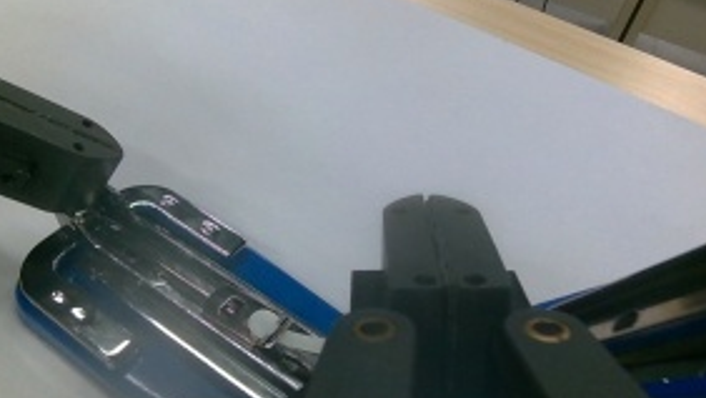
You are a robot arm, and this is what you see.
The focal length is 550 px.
depth from camera for the spot at pixel (73, 286)
Answer: roughly 0.153 m
How far does the spot at pixel (138, 76) lie from the point of view of this shot?
Answer: roughly 0.248 m
Determine the distance from the spot at pixel (436, 351) to the spot at pixel (138, 76).
Answer: roughly 0.216 m
how far behind the spot at pixel (436, 351), depth-wise, is the spot at pixel (529, 259)?
Answer: roughly 0.121 m
Give the depth of the spot at pixel (279, 374) relative to the camera.
Answer: roughly 0.130 m
